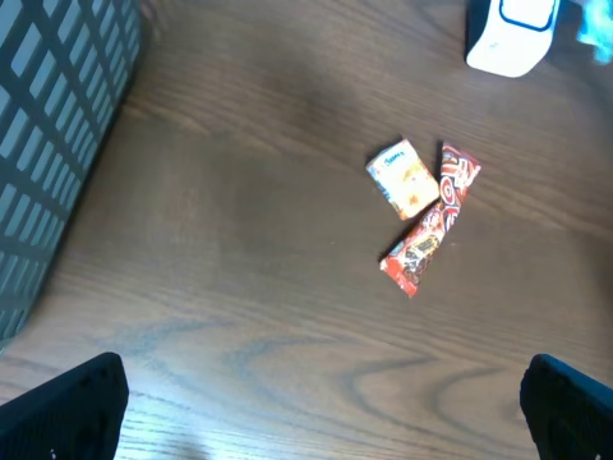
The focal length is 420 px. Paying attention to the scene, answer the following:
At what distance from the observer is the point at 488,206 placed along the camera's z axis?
19.30 inches

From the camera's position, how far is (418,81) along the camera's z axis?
50.3cm

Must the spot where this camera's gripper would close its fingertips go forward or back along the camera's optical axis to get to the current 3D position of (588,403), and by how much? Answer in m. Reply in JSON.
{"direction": "back", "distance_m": 0.024}

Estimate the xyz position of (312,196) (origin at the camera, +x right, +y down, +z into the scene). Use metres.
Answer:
(0.007, -0.036, 0.447)

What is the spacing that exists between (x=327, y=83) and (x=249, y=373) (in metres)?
0.325

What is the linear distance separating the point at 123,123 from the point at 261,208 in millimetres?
161

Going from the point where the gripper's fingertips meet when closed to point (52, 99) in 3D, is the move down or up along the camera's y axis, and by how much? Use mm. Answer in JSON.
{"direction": "up", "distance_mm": 111}

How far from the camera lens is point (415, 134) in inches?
19.21

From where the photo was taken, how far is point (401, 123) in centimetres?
48.7

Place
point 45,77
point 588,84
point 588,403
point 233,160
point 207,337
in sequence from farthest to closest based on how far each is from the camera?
point 588,84 → point 233,160 → point 207,337 → point 45,77 → point 588,403

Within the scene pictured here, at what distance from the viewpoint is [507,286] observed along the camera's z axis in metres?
0.476

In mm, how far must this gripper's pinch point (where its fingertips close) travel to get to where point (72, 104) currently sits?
268

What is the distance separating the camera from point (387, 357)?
0.431m

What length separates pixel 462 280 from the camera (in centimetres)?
46.5

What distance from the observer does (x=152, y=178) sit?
417 millimetres

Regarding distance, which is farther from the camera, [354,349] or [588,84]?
[588,84]

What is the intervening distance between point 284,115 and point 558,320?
402 millimetres

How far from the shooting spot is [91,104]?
312mm

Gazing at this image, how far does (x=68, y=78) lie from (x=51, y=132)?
35 mm

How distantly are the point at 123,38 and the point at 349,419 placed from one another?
39.9 cm

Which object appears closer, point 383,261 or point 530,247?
point 383,261

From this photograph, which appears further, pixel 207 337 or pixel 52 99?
pixel 207 337

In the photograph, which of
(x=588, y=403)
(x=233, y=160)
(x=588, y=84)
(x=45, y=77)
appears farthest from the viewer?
(x=588, y=84)

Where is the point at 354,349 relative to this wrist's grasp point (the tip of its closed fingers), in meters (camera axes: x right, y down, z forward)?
(0.047, 0.089, 0.330)

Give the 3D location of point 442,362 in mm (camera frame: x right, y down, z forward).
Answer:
(148, 143, 442)

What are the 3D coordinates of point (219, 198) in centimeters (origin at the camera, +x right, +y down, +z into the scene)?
(-8.8, -3.2, 42.6)

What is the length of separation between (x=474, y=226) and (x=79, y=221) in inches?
16.50
